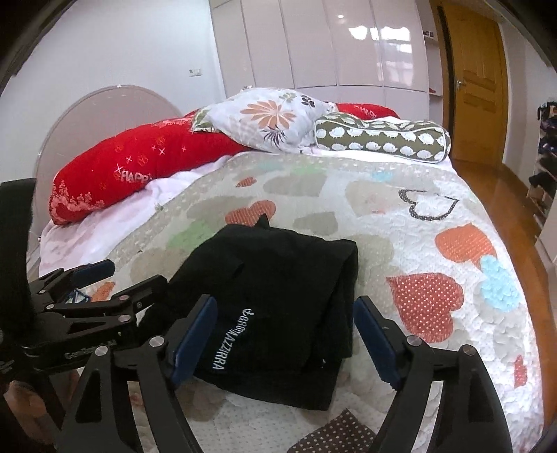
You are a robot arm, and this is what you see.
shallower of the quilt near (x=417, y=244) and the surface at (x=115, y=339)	The surface at (x=115, y=339).
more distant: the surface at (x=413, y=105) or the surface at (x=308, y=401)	The surface at (x=413, y=105).
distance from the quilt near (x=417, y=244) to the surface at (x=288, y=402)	23.5 centimeters.
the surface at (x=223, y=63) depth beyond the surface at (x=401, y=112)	27.8 centimeters.
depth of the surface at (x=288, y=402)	13.0 centimeters.
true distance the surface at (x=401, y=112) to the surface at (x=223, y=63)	195.9 centimeters.
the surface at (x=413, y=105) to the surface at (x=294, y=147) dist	163.0 centimeters.
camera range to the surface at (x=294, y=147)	62.5 centimeters.
